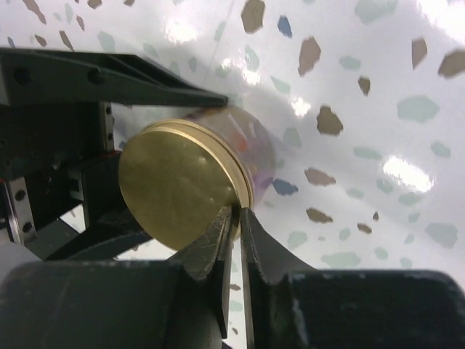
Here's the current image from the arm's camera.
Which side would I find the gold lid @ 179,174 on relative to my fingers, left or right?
Left.
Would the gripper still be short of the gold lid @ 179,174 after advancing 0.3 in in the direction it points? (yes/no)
Yes.
